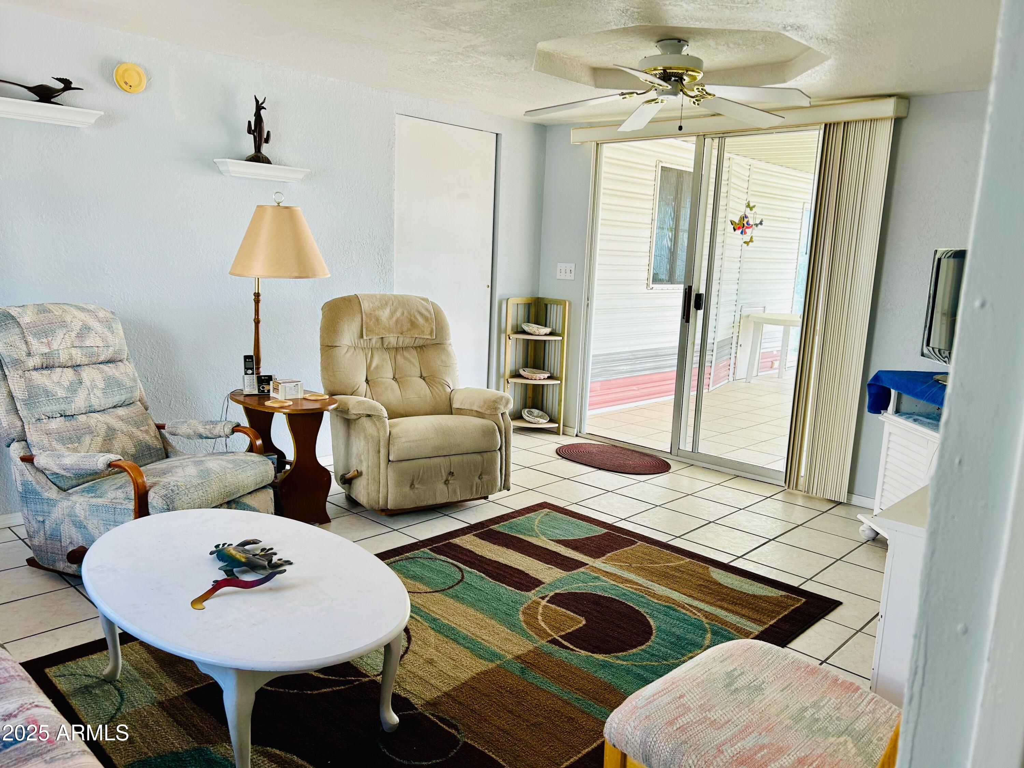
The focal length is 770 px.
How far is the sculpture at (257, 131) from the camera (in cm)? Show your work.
Opposite edges: (258, 99), (254, 162)
Physical span: about 31.5 cm
Span in pixels = sqrt((258 - 254)^2 + (162 - 99)^2) = 63 px
Distance from the camera = focal length * physical span / span in pixels = 770 * 31.5 / 63 = 385.0 cm
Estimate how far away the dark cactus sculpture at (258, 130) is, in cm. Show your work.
Opposite edges: (258, 98), (254, 162)
Physical span: about 31.6 cm
Span in pixels = sqrt((258 - 254)^2 + (162 - 98)^2) = 64 px
Distance from the camera = focal length * physical span / span in pixels = 770 * 31.6 / 64 = 380.2 cm
